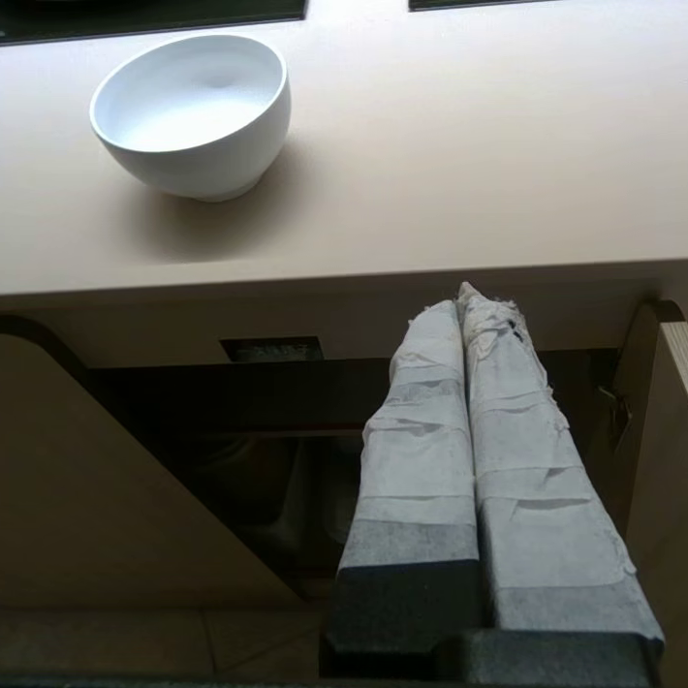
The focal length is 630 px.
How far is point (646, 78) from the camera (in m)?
0.42
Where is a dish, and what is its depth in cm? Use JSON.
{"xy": [190, 108], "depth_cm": 40.8}
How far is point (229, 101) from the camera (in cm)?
40.9
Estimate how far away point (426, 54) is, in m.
0.46
